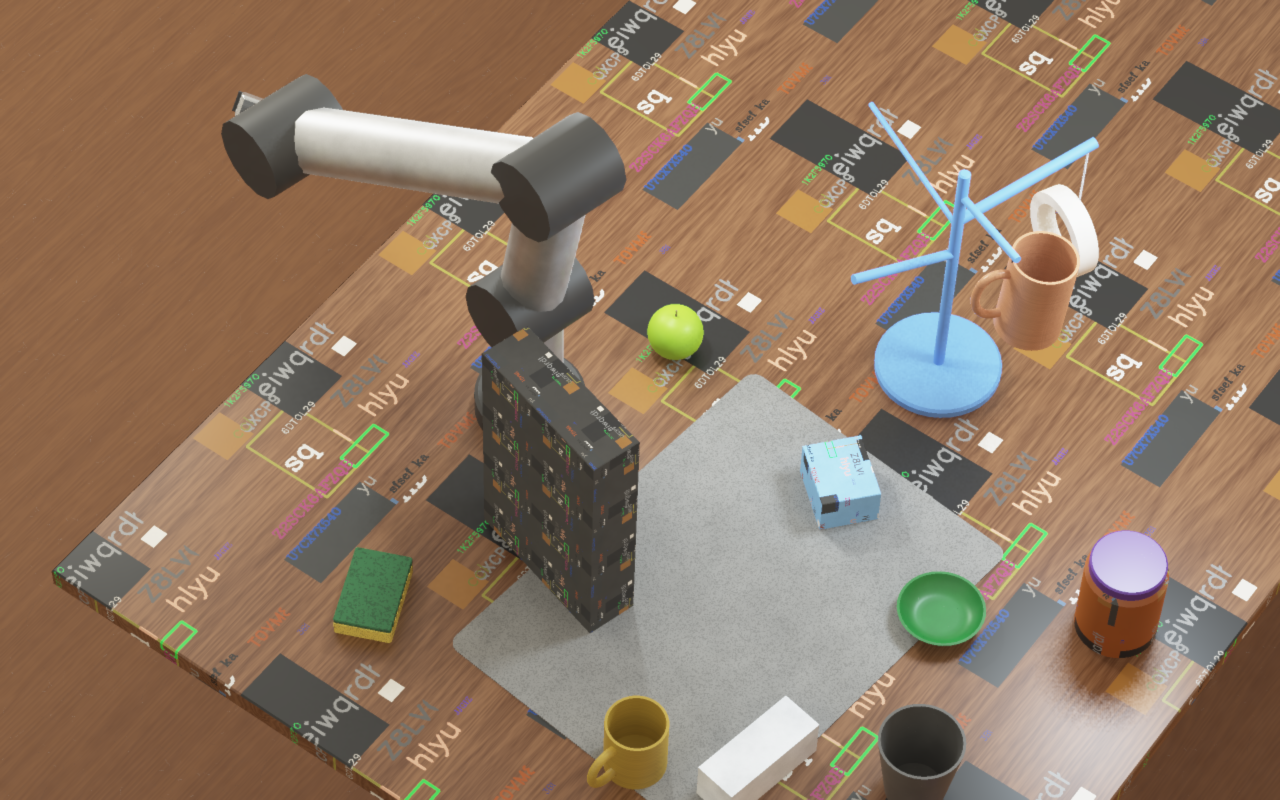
Next, the distance between the mug located at <1032, 291> and the spot at <1274, 606>.
A) 1.80 m
B) 1.04 m
C) 0.60 m
Answer: B
Guess how far the mug located at <1032, 291> is from the lens.
A) 4.04 m
B) 6.89 m
Answer: A
distance camera the spot at <963, 744>
A) 2.69 m
B) 5.72 m
C) 3.92 m
Answer: C
